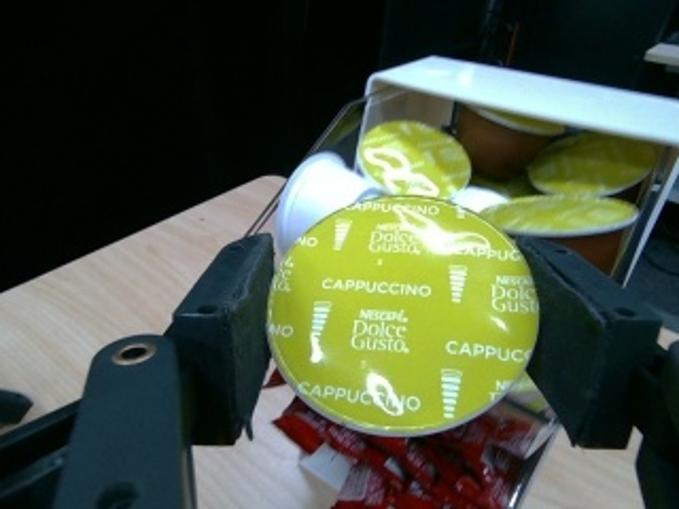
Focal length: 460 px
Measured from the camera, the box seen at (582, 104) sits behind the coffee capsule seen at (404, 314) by 103 mm.
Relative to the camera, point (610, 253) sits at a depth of 146 mm.
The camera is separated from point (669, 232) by 1883 mm.
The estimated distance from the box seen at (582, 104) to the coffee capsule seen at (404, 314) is 159 mm.
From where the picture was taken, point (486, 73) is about 239 mm away.
